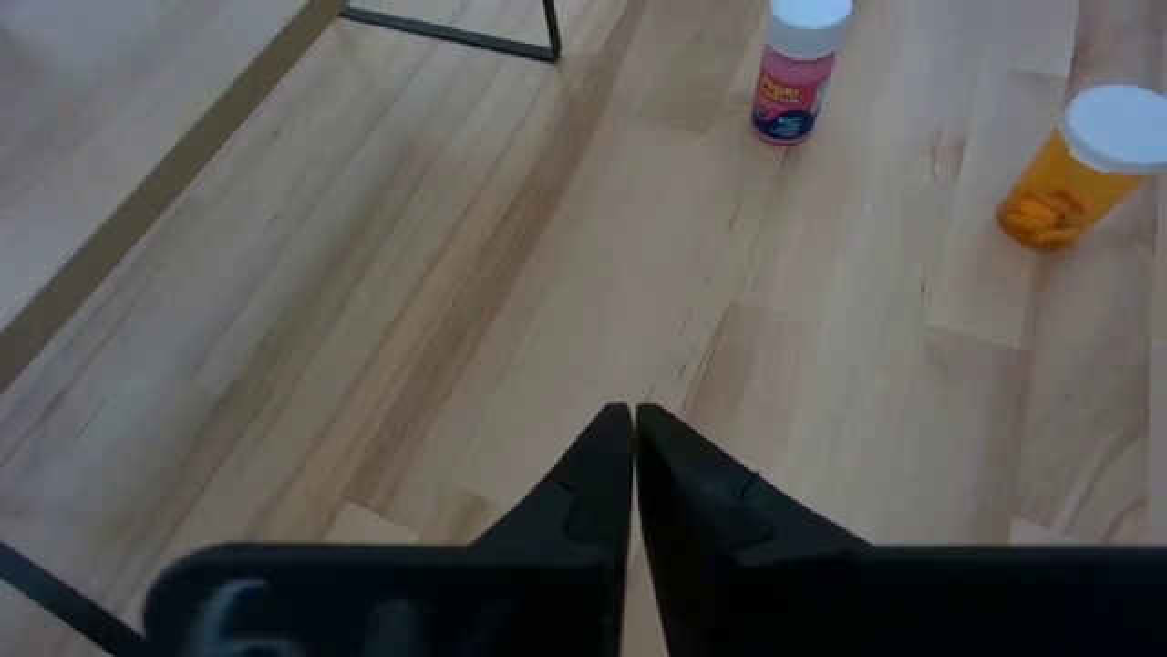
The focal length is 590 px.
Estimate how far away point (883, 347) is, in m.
0.282
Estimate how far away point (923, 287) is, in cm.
29.4
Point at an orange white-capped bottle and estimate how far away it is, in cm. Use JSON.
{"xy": [1100, 156], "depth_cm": 24.2}
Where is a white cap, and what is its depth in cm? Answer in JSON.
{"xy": [1116, 115], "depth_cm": 24.8}
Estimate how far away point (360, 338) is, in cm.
31.7
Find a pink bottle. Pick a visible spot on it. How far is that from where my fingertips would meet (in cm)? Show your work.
Where the fingertips would meet: at (642, 437), depth ≈ 11.0 cm
Pink bottle: at (792, 117), depth ≈ 32.8 cm
Forward = object depth - fingertip depth = 32.8 - 11.0 = 21.8 cm
Right of the fingertips ≈ 10.4 cm
Down from the fingertips ≈ -14.0 cm
Straight-line distance = √(forward² + right² + down²) = √(21.8² + 10.4² + (-14.0)²) = 27.9 cm
